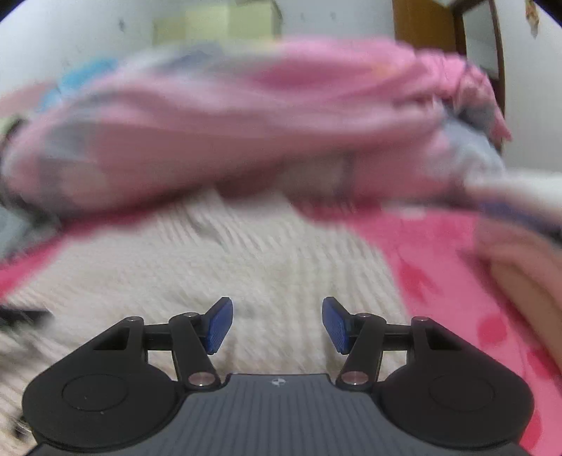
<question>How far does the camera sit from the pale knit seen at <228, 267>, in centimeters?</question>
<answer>20.6</answer>
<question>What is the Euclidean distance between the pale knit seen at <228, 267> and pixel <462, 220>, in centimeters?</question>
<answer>35.4</answer>
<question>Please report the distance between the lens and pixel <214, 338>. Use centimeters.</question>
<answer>9.2</answer>
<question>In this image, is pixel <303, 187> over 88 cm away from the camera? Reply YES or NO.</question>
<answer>NO</answer>
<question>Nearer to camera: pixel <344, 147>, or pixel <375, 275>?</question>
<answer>pixel <375, 275></answer>
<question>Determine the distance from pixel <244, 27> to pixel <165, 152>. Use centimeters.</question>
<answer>159.1</answer>
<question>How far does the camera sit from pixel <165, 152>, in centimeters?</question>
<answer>31.9</answer>
